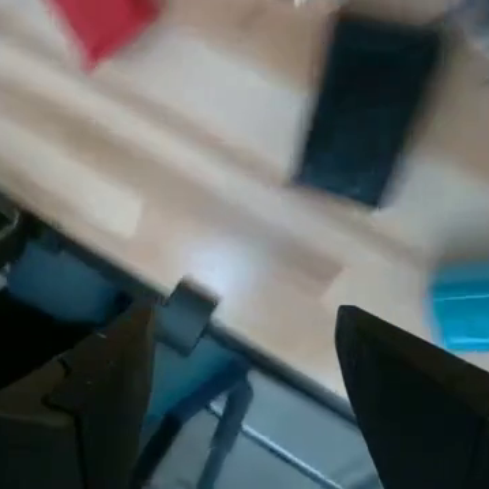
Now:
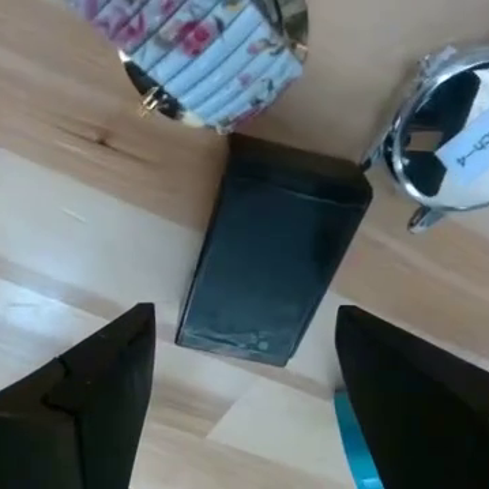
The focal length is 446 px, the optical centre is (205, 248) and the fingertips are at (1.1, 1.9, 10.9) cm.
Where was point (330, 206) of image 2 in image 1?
[410, 60]
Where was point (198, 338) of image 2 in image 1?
[307, 185]
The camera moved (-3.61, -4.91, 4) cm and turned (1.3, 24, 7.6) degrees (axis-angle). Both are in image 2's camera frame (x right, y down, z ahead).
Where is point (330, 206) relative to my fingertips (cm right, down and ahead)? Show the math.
In image 1: (410, 60)
Lens distortion: small
With the camera's turn undone = (410, 60) rotated by (-1.3, -24, -7.6) degrees = (187, 75)
Disparity in x = 187 - 330 = -143 px
Pixels from centre = 187 - 205 = -18 px
Depth = (focal length * move right - pixels from centre * move ahead) / disparity = (446 * (-3.61) - (-18) * 4) / (-143) = (-1610.06 - (-72)) / (-143) = -1538.06 / (-143) = 10.8 cm
Right of the camera = (x - centre x) * depth / focal length = (330 - 205) * 10.8 / 446 = 3.0 cm
Down from the camera = (y - centre y) * depth / focal length = (206 - 248) * 10.8 / 446 = -1.0 cm
From the fingertips = (right, down, depth) - fingertips = (3.0, -1.0, 10.8) - (1.1, 1.9, 10.9) = (1.9, -2.9, -0.1) cm
Between the fingers? no
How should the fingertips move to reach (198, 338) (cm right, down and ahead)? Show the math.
In image 1: (307, 185)
Lens distortion: small
With the camera's turn undone = (307, 185) rotated by (-1.3, -24, -7.6) degrees = (109, 195)
Disparity in y = 195 - 338 = -143 px
Pixels from centre = 195 - 248 = -53 px
Depth = (focal length * move down - pixels from centre * move ahead) / disparity = (446 * (-4.91) - (-53) * 4) / (-143) = (-2189.86 - (-212)) / (-143) = -1977.86 / (-143) = 13.8 cm
Right of the camera = (x - centre x) * depth / focal length = (198 - 205) * 13.8 / 446 = -0.2 cm
Down from the camera = (y - centre y) * depth / focal length = (338 - 248) * 13.8 / 446 = 2.8 cm
From the fingertips = (right, down, depth) - fingertips = (-0.2, 2.8, 13.8) - (1.1, 1.9, 10.9) = (-1.3, 0.9, 2.9) cm
Between the fingers? no
